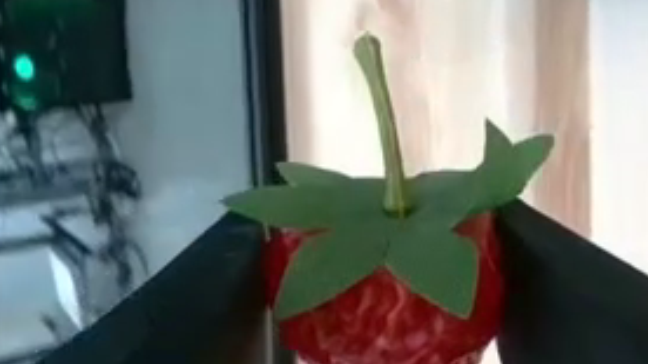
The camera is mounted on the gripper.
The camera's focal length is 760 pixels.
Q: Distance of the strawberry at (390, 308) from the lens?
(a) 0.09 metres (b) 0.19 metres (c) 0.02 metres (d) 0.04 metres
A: a
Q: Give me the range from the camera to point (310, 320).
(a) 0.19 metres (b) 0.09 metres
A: b
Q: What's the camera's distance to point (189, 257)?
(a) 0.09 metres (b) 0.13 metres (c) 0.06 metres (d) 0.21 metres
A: a
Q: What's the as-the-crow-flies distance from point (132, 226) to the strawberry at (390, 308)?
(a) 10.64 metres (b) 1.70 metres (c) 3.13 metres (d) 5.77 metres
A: c
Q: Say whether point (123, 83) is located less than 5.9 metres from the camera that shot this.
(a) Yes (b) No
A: a
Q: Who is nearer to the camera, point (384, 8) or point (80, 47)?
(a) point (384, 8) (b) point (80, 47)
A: a
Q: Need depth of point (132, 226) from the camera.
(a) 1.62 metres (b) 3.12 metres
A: b
